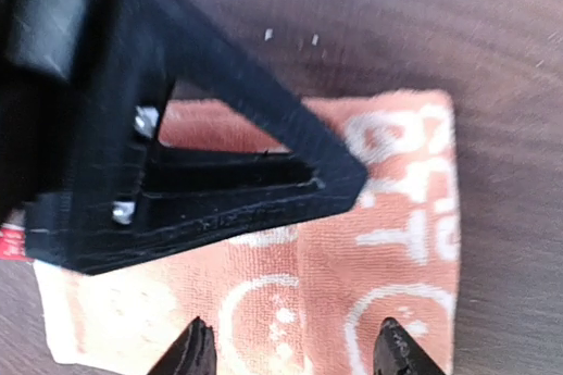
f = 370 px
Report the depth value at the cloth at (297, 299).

0.127 m

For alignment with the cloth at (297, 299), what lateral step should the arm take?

0.002 m to the right

